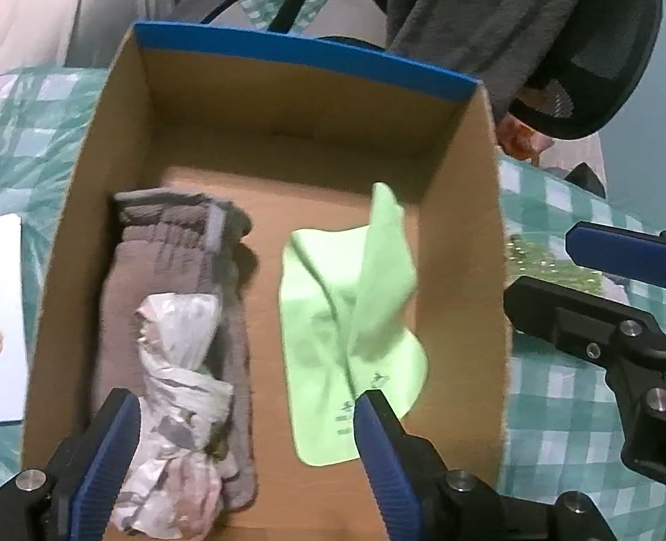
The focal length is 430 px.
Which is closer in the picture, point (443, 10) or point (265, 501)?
point (265, 501)

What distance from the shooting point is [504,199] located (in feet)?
1.22

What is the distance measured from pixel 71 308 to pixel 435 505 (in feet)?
0.66

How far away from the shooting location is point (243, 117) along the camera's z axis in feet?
1.00

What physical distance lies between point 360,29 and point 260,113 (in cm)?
126.7

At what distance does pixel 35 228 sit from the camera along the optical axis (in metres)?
0.27

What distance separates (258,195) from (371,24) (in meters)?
1.34

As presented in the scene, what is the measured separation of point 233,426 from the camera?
24.5 centimetres

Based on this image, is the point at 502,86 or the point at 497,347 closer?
the point at 497,347

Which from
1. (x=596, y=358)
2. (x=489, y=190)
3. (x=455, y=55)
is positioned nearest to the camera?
(x=596, y=358)

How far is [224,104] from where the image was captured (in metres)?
0.29

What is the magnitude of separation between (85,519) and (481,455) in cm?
19.5

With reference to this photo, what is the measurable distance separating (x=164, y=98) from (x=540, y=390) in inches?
15.26

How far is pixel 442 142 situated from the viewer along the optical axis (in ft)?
1.00

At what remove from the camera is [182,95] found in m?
0.28

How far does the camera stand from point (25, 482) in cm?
6.2

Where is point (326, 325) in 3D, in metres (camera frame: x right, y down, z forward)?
(-0.004, 0.036, 0.279)

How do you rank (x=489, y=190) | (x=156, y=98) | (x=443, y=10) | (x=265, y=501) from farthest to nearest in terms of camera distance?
(x=443, y=10)
(x=156, y=98)
(x=265, y=501)
(x=489, y=190)

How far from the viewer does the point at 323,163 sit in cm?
33.2

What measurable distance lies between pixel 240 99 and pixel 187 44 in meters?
0.06

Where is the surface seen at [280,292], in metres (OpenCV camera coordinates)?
(-0.037, 0.016, 0.298)

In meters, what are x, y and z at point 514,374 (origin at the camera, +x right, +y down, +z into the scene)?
(0.157, 0.084, 0.330)

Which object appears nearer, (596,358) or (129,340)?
(596,358)
